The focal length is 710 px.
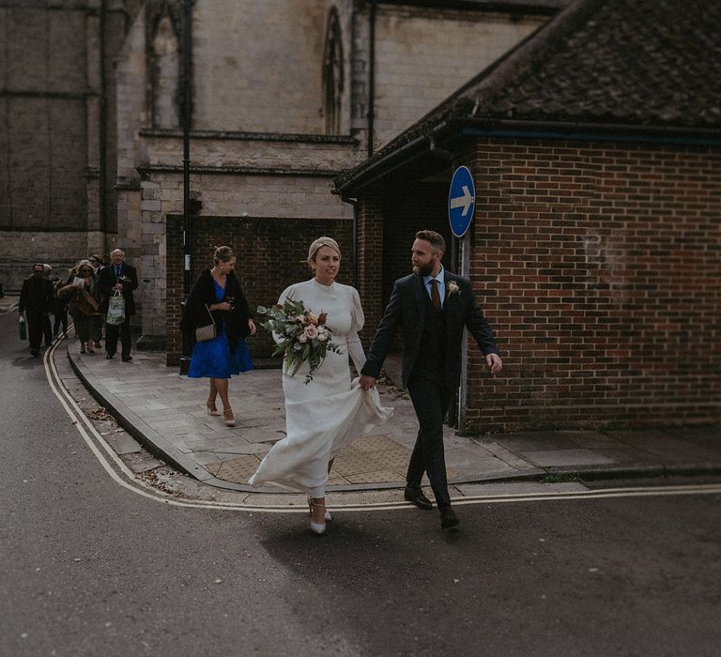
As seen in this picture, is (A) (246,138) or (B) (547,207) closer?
(B) (547,207)

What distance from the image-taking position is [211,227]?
1346cm

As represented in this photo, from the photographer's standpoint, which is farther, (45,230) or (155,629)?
(45,230)

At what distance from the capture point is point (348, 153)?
1655cm

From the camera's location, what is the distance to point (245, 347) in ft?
27.2

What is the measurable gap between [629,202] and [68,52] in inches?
1430

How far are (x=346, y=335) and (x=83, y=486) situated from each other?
2.63 m

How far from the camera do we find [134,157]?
2139 centimetres

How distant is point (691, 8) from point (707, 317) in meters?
4.57

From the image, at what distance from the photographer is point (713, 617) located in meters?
3.52

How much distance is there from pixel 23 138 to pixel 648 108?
36198mm

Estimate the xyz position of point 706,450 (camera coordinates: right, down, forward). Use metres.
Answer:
(3.29, 1.16, 6.76)

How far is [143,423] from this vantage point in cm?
800

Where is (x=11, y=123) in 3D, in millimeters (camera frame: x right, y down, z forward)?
(-17907, -10532, 36531)

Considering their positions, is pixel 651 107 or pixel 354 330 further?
pixel 651 107

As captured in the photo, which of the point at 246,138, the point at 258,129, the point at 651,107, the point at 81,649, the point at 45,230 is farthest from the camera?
the point at 45,230

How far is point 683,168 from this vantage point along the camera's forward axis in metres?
7.72

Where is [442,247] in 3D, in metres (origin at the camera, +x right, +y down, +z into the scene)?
(0.58, -0.57, 5.02)

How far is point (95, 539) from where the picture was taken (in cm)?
459

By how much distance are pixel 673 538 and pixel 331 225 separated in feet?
32.9

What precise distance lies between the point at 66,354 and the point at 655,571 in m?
13.8

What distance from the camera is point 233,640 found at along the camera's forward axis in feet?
10.8

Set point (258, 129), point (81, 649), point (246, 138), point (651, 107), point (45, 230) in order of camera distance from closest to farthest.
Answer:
point (81, 649) < point (651, 107) < point (246, 138) < point (258, 129) < point (45, 230)
